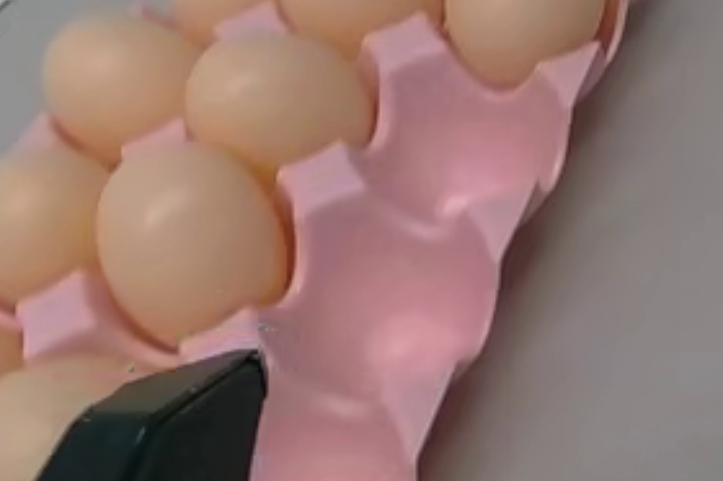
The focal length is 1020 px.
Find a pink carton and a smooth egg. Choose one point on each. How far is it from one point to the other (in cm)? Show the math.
Pink carton: at (406, 221), depth ≈ 23.2 cm
Smooth egg: at (267, 96), depth ≈ 23.3 cm
Difference across the image ≈ 4.3 cm
Depth difference = 23.3 - 23.2 = 0.1 cm
Straight-line distance = sqrt(difference across the image^2 + depth difference^2) = sqrt(4.3^2 + 0.1^2) = 4.3 cm
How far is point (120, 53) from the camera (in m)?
0.252
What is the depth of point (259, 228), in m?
0.223
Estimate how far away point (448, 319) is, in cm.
22.7
